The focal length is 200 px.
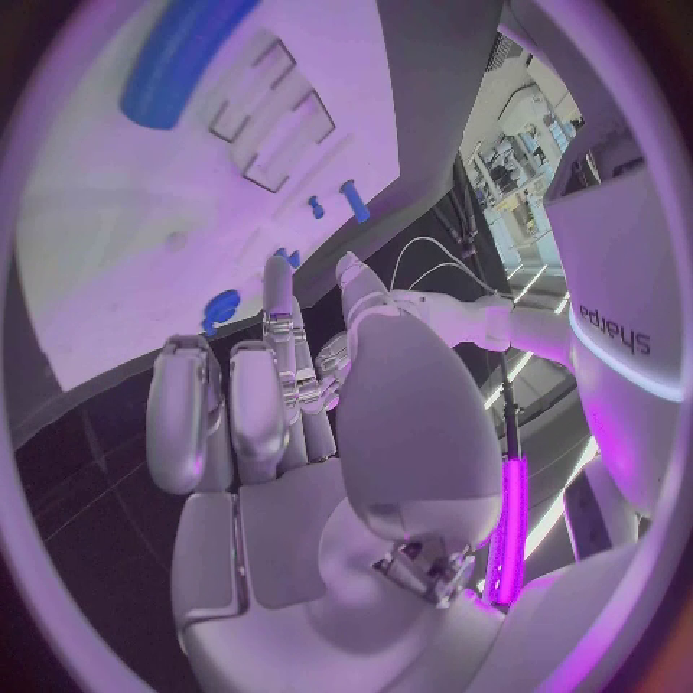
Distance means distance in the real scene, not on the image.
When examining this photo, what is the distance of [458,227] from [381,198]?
1.658ft

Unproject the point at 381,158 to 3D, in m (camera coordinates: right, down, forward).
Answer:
(0.056, -0.199, 0.210)

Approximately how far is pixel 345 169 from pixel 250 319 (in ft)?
1.218

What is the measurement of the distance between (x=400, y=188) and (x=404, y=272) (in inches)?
15.30

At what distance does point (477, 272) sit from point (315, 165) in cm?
70.0

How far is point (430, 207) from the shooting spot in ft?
1.915

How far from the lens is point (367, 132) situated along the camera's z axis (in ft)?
0.516

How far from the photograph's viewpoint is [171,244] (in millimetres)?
124

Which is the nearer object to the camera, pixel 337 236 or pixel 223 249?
pixel 223 249

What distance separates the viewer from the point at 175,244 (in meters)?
0.129

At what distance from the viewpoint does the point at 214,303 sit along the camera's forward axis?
0.828 feet

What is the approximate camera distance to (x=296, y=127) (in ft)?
0.330

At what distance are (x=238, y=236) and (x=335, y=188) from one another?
12.5cm

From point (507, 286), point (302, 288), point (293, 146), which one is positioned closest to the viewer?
point (293, 146)

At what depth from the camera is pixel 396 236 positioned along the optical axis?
2.207 ft

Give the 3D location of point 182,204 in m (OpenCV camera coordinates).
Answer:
(-0.119, -0.086, 0.105)

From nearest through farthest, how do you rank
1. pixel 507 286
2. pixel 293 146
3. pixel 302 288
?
pixel 293 146 → pixel 302 288 → pixel 507 286

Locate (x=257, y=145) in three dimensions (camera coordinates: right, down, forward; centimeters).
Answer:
(-5.4, -10.7, 9.7)

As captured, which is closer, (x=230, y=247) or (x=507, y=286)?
(x=230, y=247)

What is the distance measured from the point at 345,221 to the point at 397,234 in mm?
432

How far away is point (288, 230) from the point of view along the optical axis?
235mm

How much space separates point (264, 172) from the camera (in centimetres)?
11.7

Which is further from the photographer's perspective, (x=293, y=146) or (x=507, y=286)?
(x=507, y=286)
